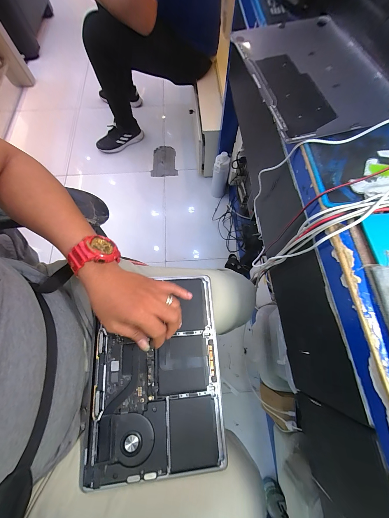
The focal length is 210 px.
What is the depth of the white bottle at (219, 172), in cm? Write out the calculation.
Edges: (223, 151), (216, 198)
Actual size: about 26.3 cm
Size in pixels = sqrt((223 - 216)^2 + (198 - 151)^2) = 48 px
Distance = focal length * actual size / size in pixels = 210 * 26.3 / 48 = 115.1 cm
